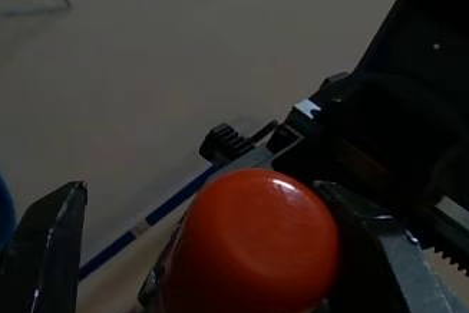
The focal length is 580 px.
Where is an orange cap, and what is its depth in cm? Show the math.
Pixel: (253, 259)
Edges: (173, 251), (311, 308)
Size in pixels = sqrt((311 - 173)**2 + (308 - 251)**2) = 149 px
Actual size ~ 2.3 cm
Distance = focal length * actual size / size in pixels = 580 * 2.3 / 149 = 9.0 cm
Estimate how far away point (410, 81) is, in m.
0.154
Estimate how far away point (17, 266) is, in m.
0.077
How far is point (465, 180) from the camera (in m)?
0.152
